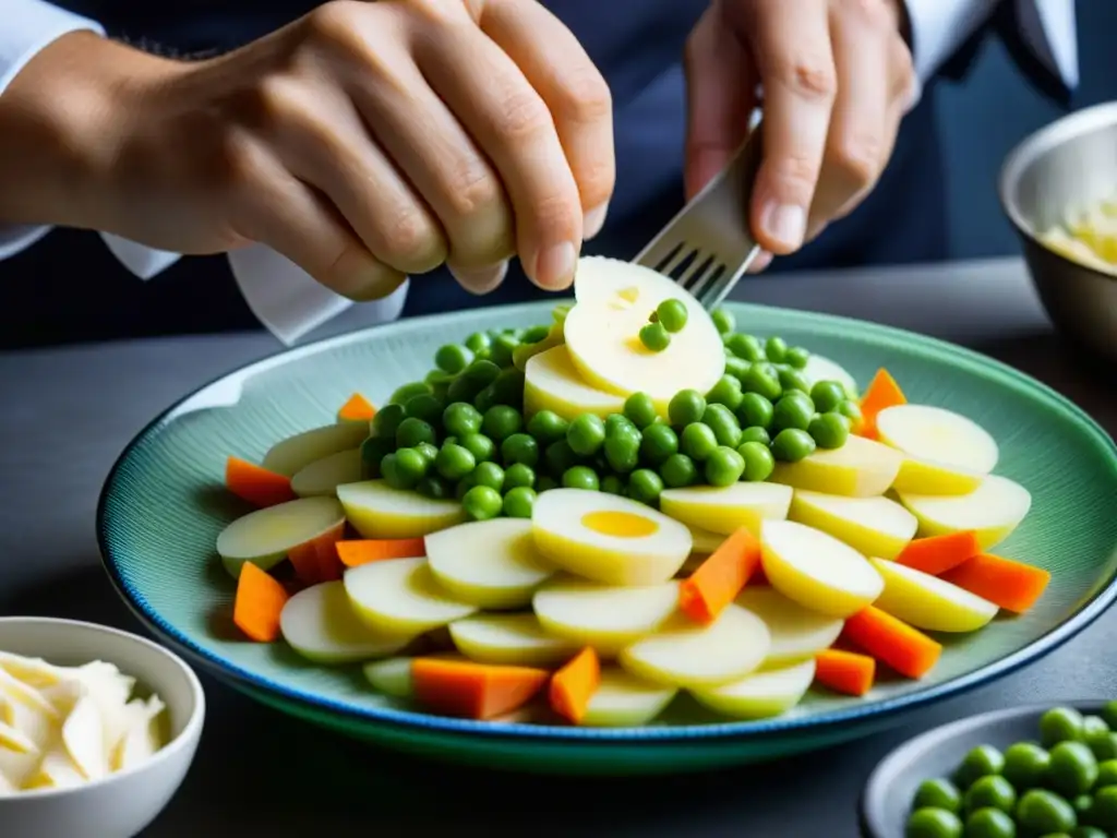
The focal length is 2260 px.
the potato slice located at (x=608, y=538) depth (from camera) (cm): 70.1
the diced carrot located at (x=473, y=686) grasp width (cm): 1.6
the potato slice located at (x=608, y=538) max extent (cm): 5.0
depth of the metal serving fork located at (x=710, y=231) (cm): 86.4
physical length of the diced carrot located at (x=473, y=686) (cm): 3.9
